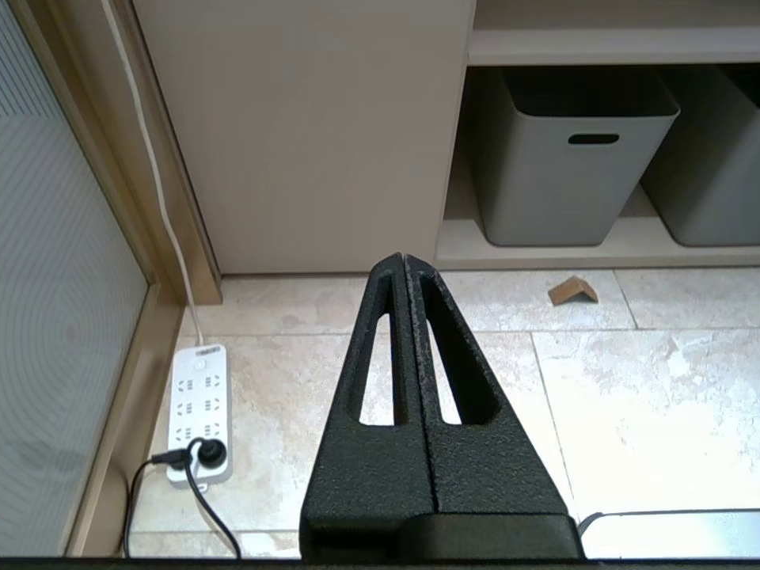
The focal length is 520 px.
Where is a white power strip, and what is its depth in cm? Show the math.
Position in the image: (202, 390)
Edges: (169, 419), (230, 417)
Size in pixels = sqrt((230 - 169)^2 + (419 - 417)^2) = 61 px
True size: about 9.4 cm
Distance from the camera = focal length * true size / size in pixels = 520 * 9.4 / 61 = 80.1 cm
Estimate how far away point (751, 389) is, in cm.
85.3
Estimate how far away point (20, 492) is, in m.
0.521
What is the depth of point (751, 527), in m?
0.483
